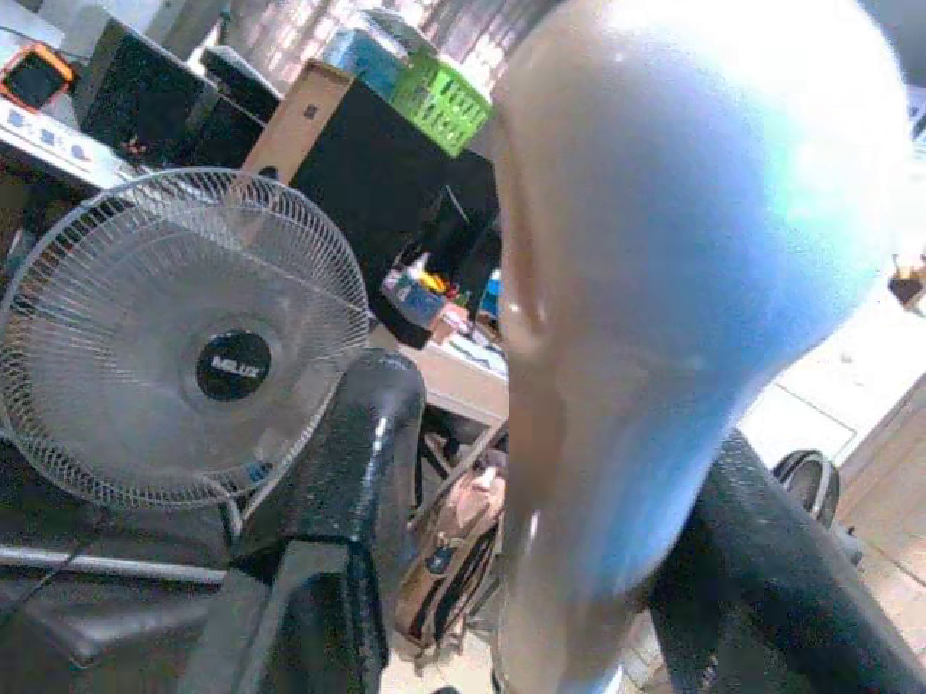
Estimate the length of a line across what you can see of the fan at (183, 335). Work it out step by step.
Real size ≈ 45.9 cm
Edges: (183, 169), (183, 506)
Size in the image = 506 - 169 = 337 px
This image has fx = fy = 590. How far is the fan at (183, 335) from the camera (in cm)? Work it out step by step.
Depth = focal length * real size / size in the image = 590 * 45.9 / 337 = 80.4 cm
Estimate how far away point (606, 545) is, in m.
0.07
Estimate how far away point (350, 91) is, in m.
0.96
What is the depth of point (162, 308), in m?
0.71
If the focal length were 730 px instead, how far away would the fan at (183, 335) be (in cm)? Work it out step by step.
Depth = focal length * real size / size in the image = 730 * 45.9 / 337 = 99.4 cm
